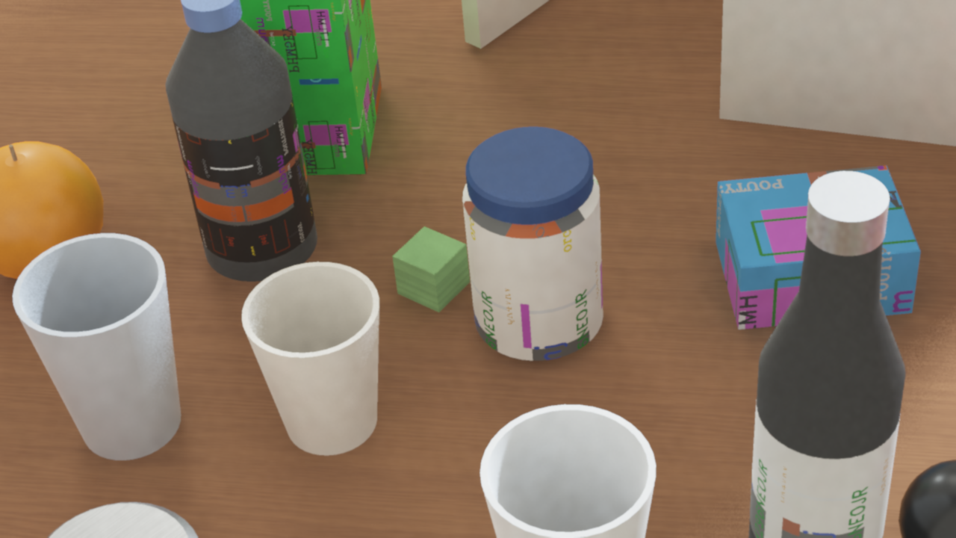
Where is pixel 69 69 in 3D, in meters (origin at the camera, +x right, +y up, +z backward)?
(-0.278, 0.136, -1.147)

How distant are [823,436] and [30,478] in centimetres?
41.8

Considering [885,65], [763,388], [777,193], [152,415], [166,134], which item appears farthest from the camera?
[166,134]

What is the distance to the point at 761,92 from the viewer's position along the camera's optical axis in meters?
1.034

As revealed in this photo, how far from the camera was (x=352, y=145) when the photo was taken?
1.024 m

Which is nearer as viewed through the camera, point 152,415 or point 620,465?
point 620,465

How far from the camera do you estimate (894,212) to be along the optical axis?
0.908 metres

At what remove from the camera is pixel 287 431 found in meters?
0.880

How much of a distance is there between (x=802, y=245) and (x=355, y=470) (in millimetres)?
264

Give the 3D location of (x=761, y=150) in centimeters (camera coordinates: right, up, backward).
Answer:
(17.3, 7.2, -102.9)

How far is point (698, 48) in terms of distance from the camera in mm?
1114

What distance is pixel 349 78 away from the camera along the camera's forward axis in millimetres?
990

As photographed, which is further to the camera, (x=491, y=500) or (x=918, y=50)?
(x=918, y=50)

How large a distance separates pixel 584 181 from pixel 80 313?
0.270 metres

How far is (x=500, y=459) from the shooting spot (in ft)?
2.433

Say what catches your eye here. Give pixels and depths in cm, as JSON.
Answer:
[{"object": "jar", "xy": [534, 243], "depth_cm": 84.5}]

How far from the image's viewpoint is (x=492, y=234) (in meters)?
0.849

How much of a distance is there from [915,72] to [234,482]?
0.463 meters
